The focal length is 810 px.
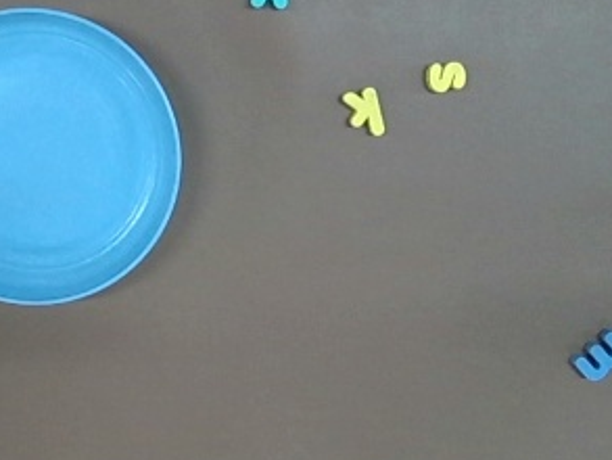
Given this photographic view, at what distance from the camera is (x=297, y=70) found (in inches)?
21.68

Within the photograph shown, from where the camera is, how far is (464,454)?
628mm

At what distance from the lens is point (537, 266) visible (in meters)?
0.607

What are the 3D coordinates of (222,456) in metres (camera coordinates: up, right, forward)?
(-0.166, -0.062, 0.599)

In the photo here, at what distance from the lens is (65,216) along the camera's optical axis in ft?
1.768

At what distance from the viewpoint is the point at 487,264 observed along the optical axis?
1.971 ft

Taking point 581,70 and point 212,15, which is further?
point 581,70

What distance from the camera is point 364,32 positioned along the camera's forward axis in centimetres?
55.3

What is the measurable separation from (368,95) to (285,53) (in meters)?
0.063

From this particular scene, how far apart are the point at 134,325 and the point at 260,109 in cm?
17.5

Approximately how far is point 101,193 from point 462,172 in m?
0.250

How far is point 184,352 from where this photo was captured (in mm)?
578

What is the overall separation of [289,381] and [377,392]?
6.4 centimetres

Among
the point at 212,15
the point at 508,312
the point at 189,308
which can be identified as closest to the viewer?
the point at 212,15

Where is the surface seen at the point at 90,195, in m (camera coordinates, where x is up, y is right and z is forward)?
(0.023, -0.147, 0.539)

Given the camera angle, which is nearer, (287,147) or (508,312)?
(287,147)

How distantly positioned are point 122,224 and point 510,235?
0.272 metres

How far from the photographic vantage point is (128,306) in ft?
1.851

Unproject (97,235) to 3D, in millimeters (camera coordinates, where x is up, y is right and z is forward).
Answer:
(-4, -144, 544)

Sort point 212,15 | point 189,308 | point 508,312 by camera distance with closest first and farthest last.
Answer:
point 212,15, point 189,308, point 508,312

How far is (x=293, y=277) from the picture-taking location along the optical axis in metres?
0.580

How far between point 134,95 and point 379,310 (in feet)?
0.754
